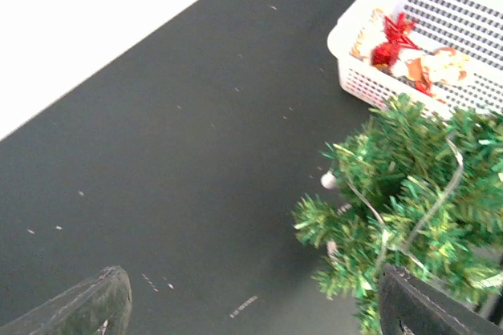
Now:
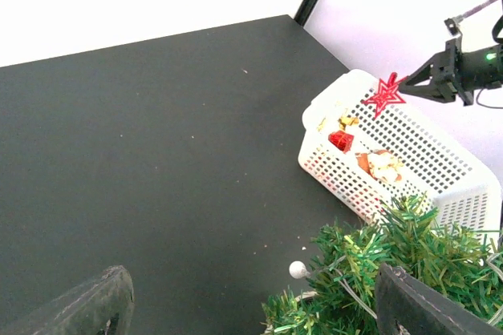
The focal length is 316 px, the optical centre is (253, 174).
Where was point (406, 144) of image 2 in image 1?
[468, 33]
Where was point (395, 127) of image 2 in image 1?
[451, 17]
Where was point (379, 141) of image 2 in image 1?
[440, 40]
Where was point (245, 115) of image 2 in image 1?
[283, 52]
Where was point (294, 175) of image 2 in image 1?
[341, 99]
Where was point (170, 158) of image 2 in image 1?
[221, 110]
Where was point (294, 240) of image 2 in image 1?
hidden
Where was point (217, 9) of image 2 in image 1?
out of view
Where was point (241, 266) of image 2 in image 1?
[298, 191]
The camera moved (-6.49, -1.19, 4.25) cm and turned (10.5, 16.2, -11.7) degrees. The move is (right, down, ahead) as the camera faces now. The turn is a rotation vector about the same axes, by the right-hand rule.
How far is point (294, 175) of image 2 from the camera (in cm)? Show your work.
In image 1: (341, 99)
Lens distortion: small
With the camera's turn undone = (341, 99) rotated by (-10.5, -16.2, 11.7) degrees = (256, 169)
Parallax in x = 256 - 294 = -38 px
Pixels from centre = 256 - 253 = 3 px
Depth = (focal length × move right - pixels from centre × move ahead) / parallax = (316 × (-6.49) - 3 × 4.25) / (-38) = (-2050.84 - 12.75) / (-38) = -2063.59 / (-38) = 54.3 cm
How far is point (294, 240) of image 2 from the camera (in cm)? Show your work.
In image 1: hidden, so can't triangulate
Estimated depth ≈ 46.6 cm
